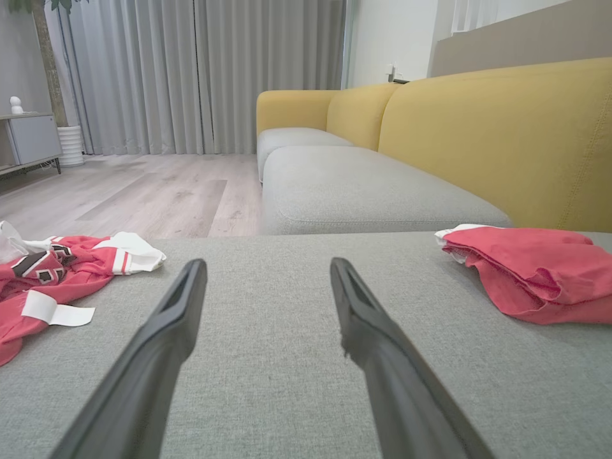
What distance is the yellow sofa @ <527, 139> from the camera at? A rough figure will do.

~81 centimetres

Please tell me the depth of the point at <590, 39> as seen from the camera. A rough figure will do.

~98 centimetres

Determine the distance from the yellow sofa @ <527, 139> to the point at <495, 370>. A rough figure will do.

~76 centimetres

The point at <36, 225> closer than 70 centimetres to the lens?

No

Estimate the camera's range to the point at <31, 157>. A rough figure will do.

~206 centimetres

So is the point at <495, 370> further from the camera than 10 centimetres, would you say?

Yes

